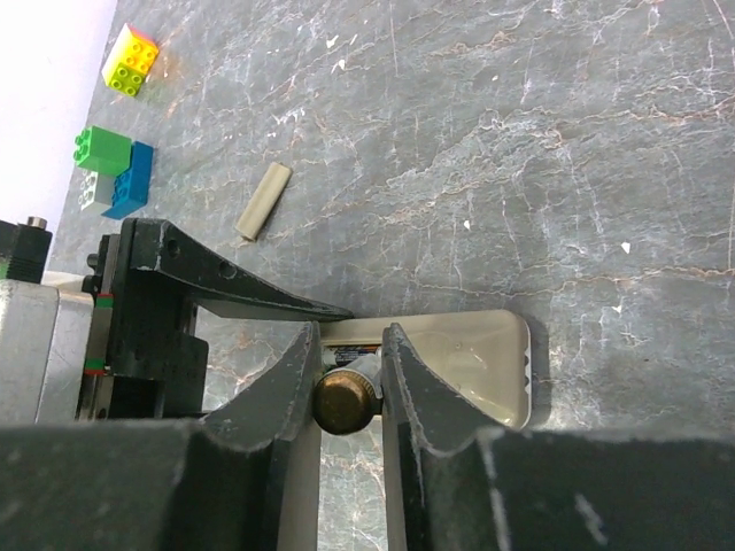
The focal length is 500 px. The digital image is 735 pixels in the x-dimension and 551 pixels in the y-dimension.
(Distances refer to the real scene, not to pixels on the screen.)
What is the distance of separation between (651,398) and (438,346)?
81 mm

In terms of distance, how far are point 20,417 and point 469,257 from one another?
0.601 feet

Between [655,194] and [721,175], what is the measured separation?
2.1 centimetres

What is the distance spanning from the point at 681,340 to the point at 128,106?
1.973 ft

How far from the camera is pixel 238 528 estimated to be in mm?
48

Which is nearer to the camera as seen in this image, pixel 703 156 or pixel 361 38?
pixel 703 156

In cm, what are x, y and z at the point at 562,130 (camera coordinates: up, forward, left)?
(6.4, 21.9, -8.5)

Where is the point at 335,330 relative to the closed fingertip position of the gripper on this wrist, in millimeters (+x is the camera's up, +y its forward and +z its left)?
(-12, 112, 12)

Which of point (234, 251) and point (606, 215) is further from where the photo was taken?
point (234, 251)

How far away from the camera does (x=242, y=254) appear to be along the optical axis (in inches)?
14.13

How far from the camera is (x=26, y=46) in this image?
0.67 m

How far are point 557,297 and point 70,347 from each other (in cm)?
17.5

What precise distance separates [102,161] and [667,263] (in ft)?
1.55

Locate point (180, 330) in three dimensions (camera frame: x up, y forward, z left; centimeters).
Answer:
(-2.6, 23.1, 8.8)

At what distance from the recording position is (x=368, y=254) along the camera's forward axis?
0.28 metres

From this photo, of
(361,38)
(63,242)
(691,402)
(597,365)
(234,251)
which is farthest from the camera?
(63,242)

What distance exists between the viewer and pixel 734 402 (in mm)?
162

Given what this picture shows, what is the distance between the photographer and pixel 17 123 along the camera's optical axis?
66.7 cm

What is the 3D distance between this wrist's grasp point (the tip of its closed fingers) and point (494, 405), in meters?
0.08

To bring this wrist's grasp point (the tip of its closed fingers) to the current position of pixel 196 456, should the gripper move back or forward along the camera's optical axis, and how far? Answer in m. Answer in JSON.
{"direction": "back", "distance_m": 0.114}

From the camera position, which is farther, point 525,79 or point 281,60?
point 281,60

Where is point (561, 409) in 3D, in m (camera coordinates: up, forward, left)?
(-0.053, 0.196, -0.076)

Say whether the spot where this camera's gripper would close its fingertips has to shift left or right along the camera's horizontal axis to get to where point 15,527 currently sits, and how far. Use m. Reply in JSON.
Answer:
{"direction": "left", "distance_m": 0.017}

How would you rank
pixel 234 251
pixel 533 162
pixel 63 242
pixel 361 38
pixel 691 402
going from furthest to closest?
pixel 63 242
pixel 234 251
pixel 361 38
pixel 533 162
pixel 691 402

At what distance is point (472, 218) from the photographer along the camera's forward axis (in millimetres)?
240

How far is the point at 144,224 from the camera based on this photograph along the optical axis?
189 mm

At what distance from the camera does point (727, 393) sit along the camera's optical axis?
163 mm
